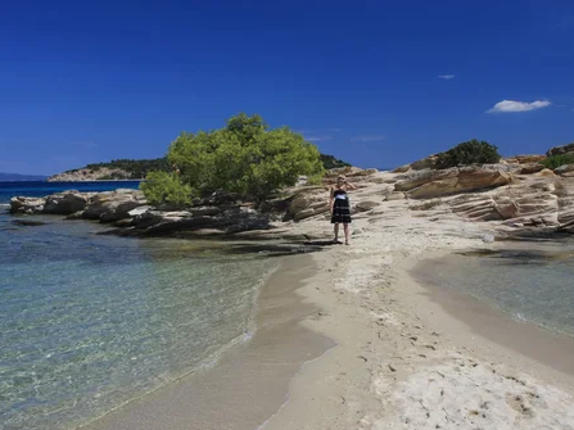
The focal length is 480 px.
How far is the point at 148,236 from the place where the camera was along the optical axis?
2609cm

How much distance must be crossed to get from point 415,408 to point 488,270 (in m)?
8.94

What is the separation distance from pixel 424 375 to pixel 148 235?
74.6ft

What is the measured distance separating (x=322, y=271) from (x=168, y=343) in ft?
19.8

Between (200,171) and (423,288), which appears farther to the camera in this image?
(200,171)

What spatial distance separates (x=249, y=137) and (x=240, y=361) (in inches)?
917

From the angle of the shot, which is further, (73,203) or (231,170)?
(73,203)

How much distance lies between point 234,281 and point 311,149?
16.2 meters

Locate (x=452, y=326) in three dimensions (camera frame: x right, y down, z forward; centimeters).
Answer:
(281, 190, 796)

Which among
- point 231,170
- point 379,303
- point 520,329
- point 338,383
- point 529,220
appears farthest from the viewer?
point 231,170

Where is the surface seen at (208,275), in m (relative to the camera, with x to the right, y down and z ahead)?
(-2.28, 1.77, 13.92)

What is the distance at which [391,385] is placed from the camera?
220 inches

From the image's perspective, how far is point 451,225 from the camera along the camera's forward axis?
20628mm

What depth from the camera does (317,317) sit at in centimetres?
874

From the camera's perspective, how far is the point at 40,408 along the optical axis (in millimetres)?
5725

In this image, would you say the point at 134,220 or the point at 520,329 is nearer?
the point at 520,329

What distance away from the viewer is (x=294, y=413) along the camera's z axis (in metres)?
5.08

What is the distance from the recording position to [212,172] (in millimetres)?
26788

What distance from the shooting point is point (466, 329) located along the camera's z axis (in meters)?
7.79

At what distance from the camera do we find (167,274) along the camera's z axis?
14545 millimetres

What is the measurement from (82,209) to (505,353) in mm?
44949

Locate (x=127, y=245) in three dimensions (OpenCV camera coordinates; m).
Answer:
(-7.47, 1.46, 22.52)

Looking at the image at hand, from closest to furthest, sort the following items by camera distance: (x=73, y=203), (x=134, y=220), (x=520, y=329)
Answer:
(x=520, y=329) < (x=134, y=220) < (x=73, y=203)
